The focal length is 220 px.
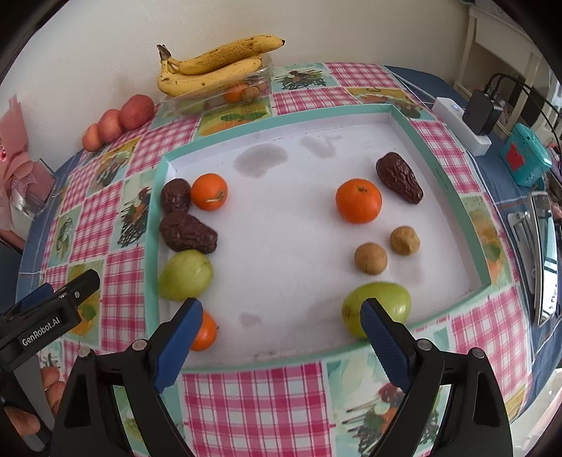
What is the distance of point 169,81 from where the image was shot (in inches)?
9.10

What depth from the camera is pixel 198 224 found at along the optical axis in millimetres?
176

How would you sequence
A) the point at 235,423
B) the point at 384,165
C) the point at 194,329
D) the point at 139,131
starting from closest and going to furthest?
the point at 194,329, the point at 235,423, the point at 384,165, the point at 139,131

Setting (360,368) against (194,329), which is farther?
(360,368)

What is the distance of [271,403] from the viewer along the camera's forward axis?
134 millimetres

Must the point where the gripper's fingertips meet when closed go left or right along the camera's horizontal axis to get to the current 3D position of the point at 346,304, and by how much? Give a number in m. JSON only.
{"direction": "right", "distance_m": 0.043}

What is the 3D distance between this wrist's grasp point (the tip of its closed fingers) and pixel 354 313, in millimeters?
48

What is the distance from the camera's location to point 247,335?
0.158 meters

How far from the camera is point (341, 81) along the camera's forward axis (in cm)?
29.6

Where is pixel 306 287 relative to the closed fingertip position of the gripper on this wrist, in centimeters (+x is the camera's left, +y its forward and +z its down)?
(-1.9, 3.6, 0.0)

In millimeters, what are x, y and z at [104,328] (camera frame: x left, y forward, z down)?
(204, 174, 102)

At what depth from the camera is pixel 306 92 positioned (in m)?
0.285

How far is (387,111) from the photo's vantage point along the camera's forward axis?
0.675 feet

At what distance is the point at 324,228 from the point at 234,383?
0.151 meters

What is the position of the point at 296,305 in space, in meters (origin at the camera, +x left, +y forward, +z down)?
(-0.012, 0.162, 0.049)

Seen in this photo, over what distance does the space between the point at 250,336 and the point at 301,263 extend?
7.1cm

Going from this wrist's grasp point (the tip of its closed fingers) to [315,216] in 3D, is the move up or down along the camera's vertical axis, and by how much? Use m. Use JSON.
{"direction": "up", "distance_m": 0.059}

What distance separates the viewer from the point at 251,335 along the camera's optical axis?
0.515ft

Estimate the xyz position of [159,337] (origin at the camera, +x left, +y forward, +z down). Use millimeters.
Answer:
(49, 71, 39)

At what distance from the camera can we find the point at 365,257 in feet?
0.491

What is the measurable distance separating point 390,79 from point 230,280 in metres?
0.448

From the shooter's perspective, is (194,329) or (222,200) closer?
(194,329)

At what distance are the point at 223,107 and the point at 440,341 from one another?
41.4 cm

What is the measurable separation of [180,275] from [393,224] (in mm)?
183

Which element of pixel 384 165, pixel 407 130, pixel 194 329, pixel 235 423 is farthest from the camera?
pixel 407 130

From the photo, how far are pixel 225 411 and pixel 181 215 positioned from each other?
0.565 ft
